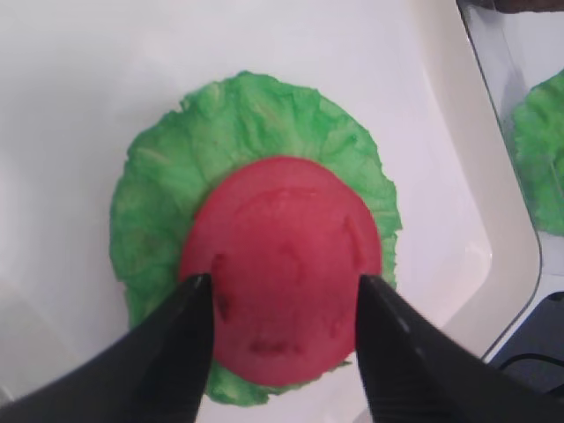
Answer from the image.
<question>Do you have the tomato slice in sight? Reply YES or NO.</question>
<answer>YES</answer>
<question>I'm trying to figure out how much farther back pixel 234,37 is than pixel 209,208. Any idea? Reply in plain English.</question>
<answer>Pixel 234,37 is farther by 3.6 centimetres.</answer>
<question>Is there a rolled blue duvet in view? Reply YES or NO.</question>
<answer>NO</answer>
<question>Depth of pixel 437,147 from the viewer? Reply in plain English.</question>
<answer>24.7 centimetres from the camera.</answer>
